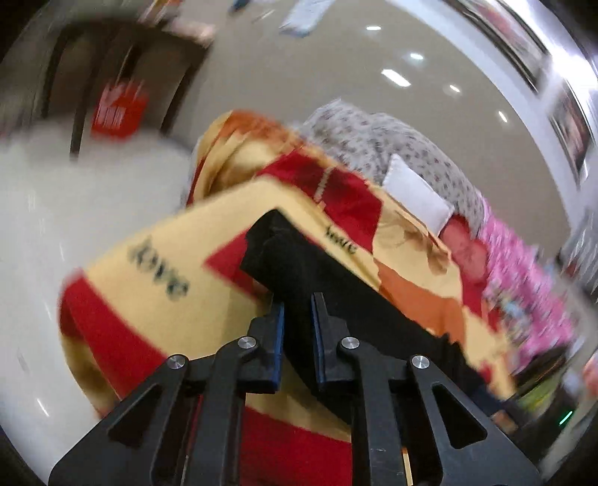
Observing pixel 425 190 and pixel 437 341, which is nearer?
pixel 437 341

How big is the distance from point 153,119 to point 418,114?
1801 millimetres

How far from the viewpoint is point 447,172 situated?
0.951 metres

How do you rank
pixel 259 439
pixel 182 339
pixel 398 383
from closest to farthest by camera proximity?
pixel 398 383
pixel 259 439
pixel 182 339

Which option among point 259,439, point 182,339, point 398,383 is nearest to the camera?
point 398,383

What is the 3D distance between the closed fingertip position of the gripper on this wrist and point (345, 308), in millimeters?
73

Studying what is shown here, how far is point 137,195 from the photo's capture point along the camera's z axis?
860mm

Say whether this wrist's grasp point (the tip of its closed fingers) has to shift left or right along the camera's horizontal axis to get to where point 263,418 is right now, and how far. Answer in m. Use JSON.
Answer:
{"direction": "left", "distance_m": 0.020}

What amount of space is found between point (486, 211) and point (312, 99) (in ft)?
4.008

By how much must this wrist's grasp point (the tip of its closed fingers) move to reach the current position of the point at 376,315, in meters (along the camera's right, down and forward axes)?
(0.076, 0.032, 0.069)

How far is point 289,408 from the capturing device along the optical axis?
0.408ft

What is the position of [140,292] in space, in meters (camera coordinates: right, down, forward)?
(-0.104, 0.032, 0.127)

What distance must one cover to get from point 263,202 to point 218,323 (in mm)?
194

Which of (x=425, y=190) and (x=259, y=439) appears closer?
(x=259, y=439)

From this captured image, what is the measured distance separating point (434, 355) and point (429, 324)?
116 mm

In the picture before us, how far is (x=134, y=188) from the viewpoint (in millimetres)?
875

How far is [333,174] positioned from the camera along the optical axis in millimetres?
427

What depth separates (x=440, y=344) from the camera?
0.219m

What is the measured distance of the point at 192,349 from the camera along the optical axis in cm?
12.2

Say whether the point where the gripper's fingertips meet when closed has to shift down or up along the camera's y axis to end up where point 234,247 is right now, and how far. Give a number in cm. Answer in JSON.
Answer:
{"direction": "up", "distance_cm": 3.2}

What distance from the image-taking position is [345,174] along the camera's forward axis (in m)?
0.441

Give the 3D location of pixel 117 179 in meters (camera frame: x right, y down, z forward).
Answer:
(-0.866, -0.313, 0.838)

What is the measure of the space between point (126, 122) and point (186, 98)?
1.533 feet

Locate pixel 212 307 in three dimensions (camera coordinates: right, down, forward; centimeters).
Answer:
(-6.0, 4.5, 15.4)

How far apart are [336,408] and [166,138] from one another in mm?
1784

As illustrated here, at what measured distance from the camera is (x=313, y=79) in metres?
1.091

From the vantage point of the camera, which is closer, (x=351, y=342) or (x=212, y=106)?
(x=351, y=342)
